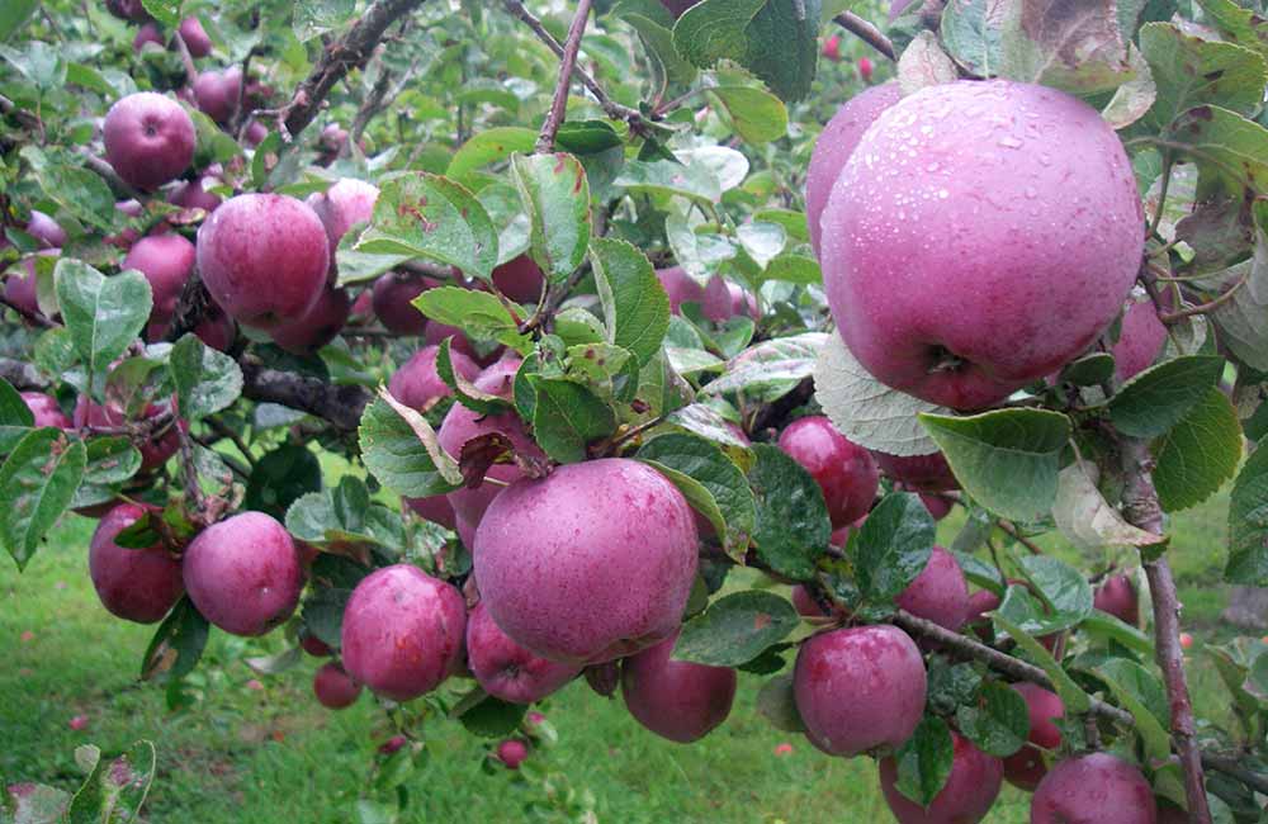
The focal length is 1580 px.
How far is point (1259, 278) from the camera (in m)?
0.454
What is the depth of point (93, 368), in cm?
68.9
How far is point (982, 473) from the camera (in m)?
0.428
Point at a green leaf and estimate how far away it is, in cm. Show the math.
Location: (1004, 457)
Opposite edges: (921, 421), (1056, 478)
Apparent size = √((1056 - 921)² + (478 - 421)²) = 147 px
Real size ≈ 4.0 cm
Depth = focal length × real size / apparent size = 1580 × 4.0 / 147 = 43.0 cm
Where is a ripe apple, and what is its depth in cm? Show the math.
Location: (989, 245)
Opposite edges: (867, 369), (1093, 110)
Apparent size = √((1093 - 867)² + (369 - 110)²) = 344 px
Real size ≈ 8.8 cm
Depth = focal length × real size / apparent size = 1580 × 8.8 / 344 = 40.4 cm
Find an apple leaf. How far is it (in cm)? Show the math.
Location: (736, 629)
Opposite edges: (673, 652), (793, 609)
Apparent size = √((793 - 673)² + (652 - 609)²) = 127 px
Real size ≈ 4.8 cm
Depth = focal length × real size / apparent size = 1580 × 4.8 / 127 = 59.7 cm
